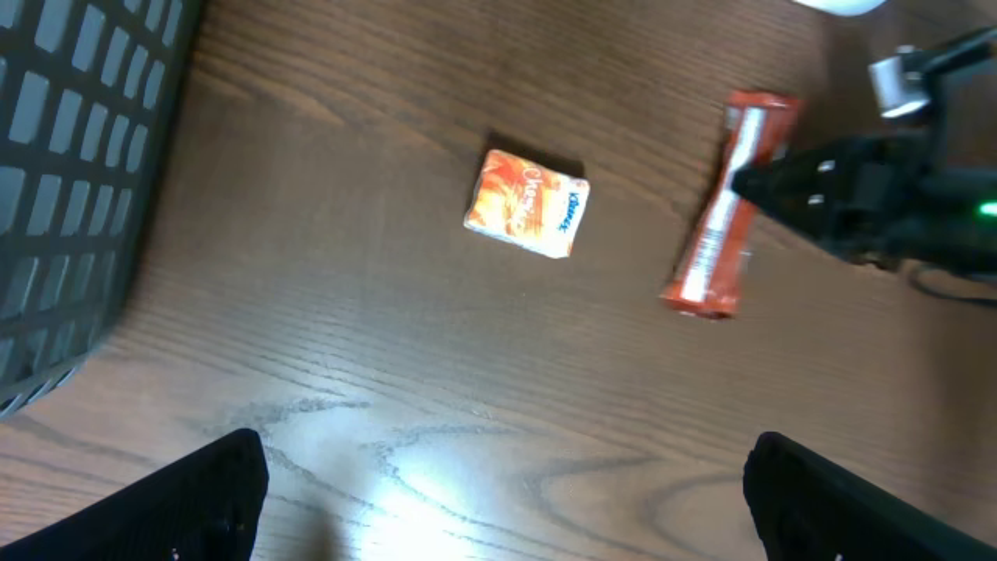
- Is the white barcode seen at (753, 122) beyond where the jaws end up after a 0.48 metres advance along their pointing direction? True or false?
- False.
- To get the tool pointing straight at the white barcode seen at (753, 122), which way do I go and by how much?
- Right by 0.190 metres and up by 0.013 metres.
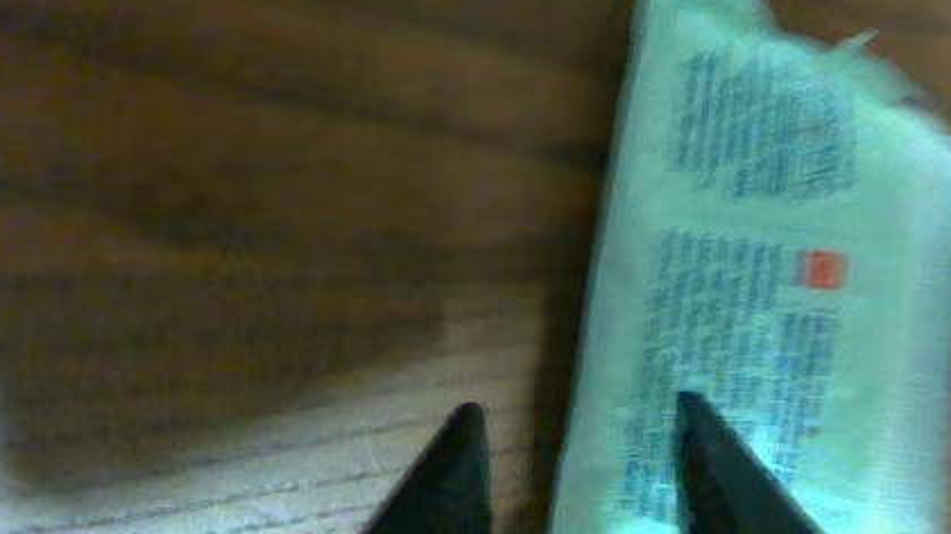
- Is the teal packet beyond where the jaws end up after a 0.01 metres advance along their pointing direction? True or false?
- True.
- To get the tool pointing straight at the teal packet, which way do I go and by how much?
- Right by 0.034 metres and up by 0.027 metres.
